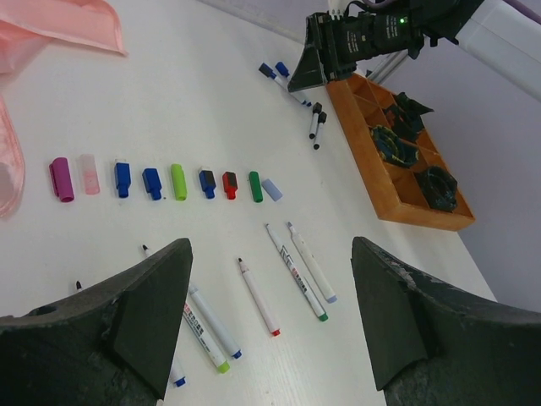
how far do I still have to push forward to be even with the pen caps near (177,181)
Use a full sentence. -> Moving straight along its axis, the tool tip reaches the level of the pen caps near (177,181) after 6.4 inches.
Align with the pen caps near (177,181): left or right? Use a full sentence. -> With respect to the fingers, the pen caps near (177,181) are located on the left.
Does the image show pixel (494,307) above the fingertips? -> No.
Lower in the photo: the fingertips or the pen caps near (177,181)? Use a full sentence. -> In the photo, the fingertips appear lower than the pen caps near (177,181).
